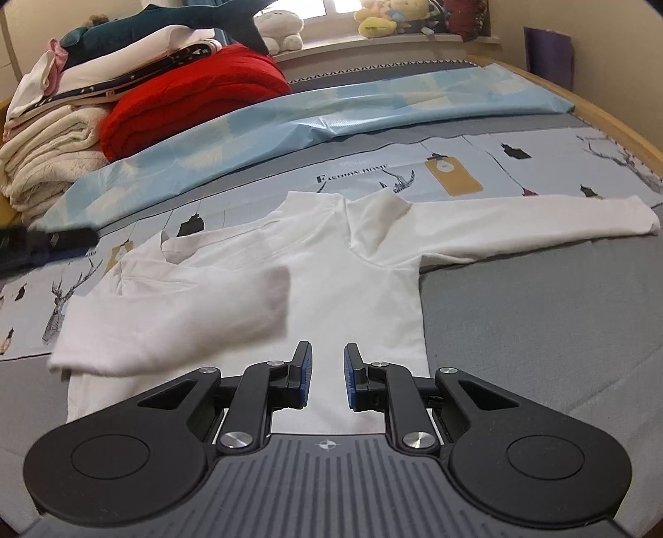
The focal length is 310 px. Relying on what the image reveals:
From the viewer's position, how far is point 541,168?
425 mm

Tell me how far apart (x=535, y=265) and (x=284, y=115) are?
0.641 metres

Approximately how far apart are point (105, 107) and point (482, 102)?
1099mm

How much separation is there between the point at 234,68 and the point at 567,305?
83.3 cm

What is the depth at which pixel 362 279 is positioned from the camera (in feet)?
1.128

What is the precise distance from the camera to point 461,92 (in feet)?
2.251

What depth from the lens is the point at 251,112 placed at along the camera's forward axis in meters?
0.677

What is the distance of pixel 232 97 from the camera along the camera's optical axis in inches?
26.14

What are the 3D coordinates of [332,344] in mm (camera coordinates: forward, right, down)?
(295, 4, 62)

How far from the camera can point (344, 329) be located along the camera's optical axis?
0.303 m

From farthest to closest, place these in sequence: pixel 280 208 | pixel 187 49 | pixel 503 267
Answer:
pixel 187 49 > pixel 280 208 > pixel 503 267

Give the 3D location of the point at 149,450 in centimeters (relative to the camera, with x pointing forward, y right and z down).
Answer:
(4.8, -3.6, 3.5)

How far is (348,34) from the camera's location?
1.072m

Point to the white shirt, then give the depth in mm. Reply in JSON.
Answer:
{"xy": [332, 290], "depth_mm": 341}

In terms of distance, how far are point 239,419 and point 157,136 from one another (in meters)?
0.879

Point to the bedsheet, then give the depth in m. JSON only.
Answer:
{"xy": [477, 157], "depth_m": 0.474}

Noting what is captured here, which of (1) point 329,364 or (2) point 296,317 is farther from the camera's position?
(2) point 296,317

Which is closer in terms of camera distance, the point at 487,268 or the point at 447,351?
the point at 447,351

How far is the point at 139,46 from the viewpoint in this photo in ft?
1.900
